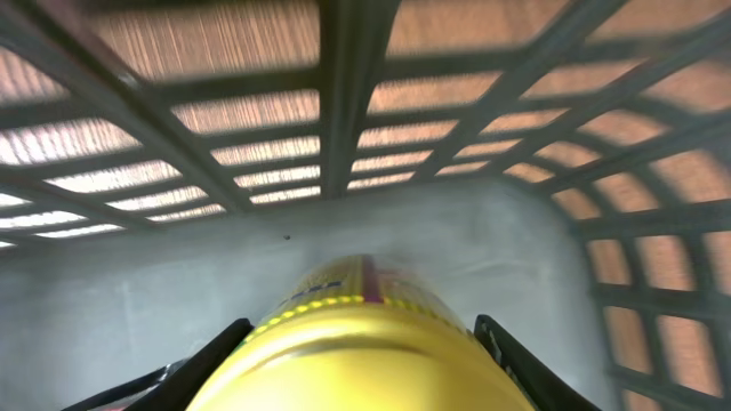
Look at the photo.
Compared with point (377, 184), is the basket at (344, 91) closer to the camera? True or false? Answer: true
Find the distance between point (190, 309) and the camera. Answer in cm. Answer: 15.3
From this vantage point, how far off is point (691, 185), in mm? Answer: 104
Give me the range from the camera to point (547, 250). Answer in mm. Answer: 161
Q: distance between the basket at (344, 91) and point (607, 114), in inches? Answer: 2.9
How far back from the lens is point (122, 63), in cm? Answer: 5.0
